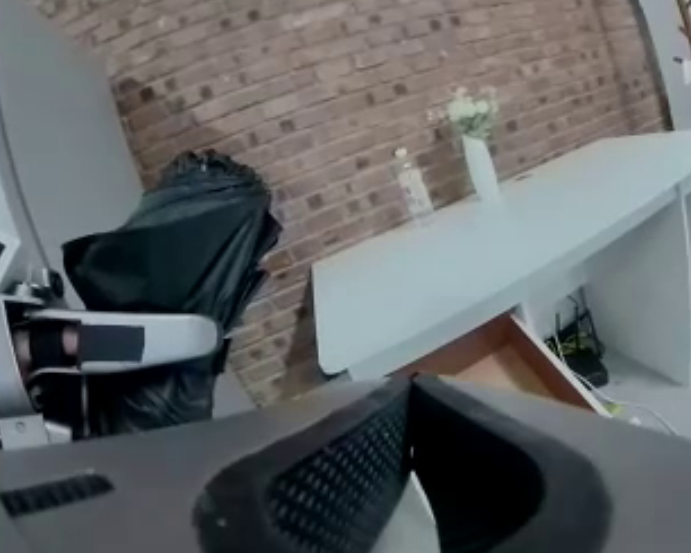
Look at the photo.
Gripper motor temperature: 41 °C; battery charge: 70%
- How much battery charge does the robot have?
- The battery charge is at 70%.
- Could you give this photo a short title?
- White desk by a brick wall
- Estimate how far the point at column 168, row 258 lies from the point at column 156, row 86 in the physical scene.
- approx. 89.4 centimetres
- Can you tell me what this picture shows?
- A tilted view past a dark gripper shows a white desk with an open drawer, a bottle and a vase of white flowers on top, and a black plastic bag or cover beside it against a brick wall.
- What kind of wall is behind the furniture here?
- It's a brick wall in reddish-brown tones.
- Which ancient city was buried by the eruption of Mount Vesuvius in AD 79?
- Pompeii was buried by that eruption, along with nearby towns such as Herculaneum.
